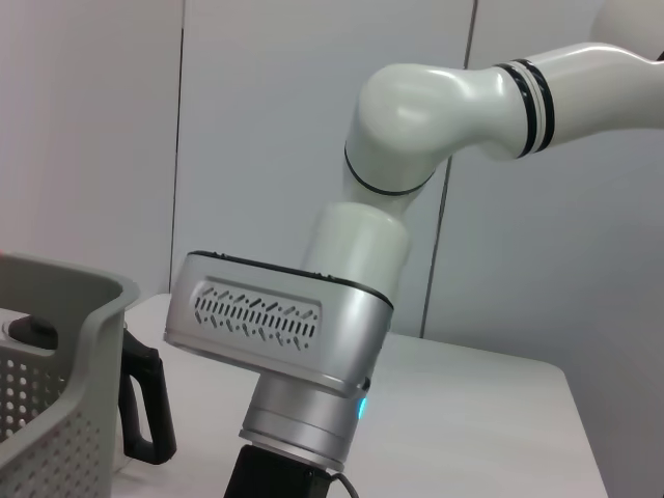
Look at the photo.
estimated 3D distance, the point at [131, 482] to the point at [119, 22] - 50.4 cm
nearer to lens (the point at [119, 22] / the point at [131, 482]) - the point at [131, 482]
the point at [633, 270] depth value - 81.5 cm
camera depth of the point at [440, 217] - 84.3 cm
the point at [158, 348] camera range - 74.2 cm
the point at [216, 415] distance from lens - 61.2 cm
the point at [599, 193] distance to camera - 80.2 cm
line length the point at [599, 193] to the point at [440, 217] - 19.7 cm
